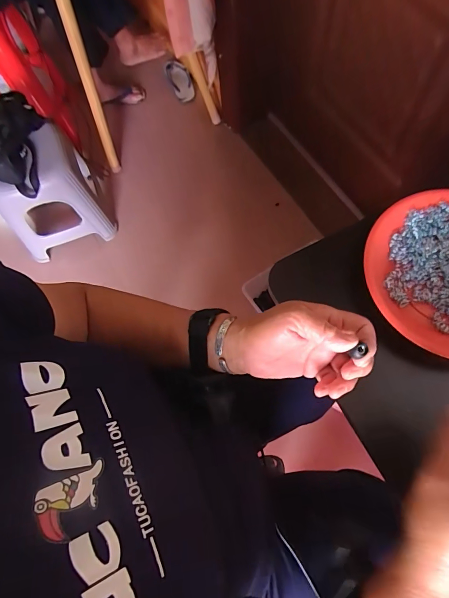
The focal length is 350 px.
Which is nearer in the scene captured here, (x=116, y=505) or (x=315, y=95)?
(x=116, y=505)

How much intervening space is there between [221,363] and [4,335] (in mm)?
178

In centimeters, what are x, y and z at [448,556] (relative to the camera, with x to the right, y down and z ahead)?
(14.0, 16.1, 19.4)

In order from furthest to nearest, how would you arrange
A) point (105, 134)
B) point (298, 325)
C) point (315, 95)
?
point (315, 95), point (105, 134), point (298, 325)

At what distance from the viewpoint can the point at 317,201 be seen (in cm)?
176.9

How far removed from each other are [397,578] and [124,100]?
70.59 inches

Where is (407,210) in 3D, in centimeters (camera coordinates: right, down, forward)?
(20.9, -9.7, 39.7)

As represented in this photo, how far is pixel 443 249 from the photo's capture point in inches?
15.21

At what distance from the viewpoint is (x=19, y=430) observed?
7.91 inches

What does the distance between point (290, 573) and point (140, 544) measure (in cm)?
31.2

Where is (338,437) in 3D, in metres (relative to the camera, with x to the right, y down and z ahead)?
(0.340, 0.416, 0.981)

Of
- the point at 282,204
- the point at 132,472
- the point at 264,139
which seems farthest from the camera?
the point at 282,204

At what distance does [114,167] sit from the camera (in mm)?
1392

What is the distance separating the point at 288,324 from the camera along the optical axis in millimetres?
292

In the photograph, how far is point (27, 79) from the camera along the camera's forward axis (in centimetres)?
120.3

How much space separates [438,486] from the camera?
0.697ft

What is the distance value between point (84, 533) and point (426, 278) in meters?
0.39

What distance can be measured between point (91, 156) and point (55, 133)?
0.56 metres

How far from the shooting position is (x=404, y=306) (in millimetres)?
367

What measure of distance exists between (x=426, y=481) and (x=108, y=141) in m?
1.40

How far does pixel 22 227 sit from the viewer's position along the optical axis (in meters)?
1.24

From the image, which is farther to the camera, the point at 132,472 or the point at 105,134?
the point at 105,134
